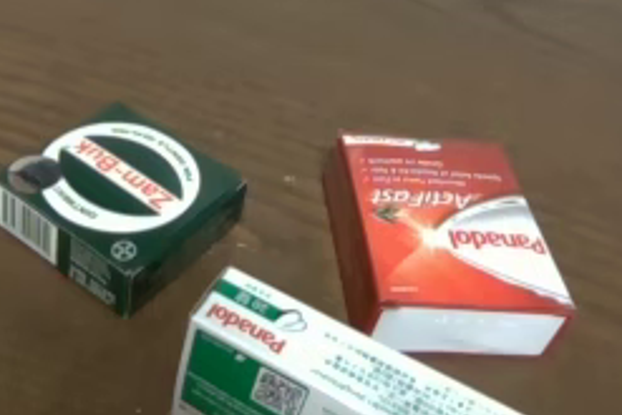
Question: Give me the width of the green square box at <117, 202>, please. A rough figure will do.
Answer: The green square box at <117, 202> measures 7 centimetres across.

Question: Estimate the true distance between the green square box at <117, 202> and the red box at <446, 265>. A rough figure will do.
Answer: The 3D distance between the green square box at <117, 202> and the red box at <446, 265> comes to 12 centimetres.

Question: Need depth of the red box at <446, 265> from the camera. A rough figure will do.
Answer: In camera coordinates, the red box at <446, 265> has a depth of 28 centimetres.

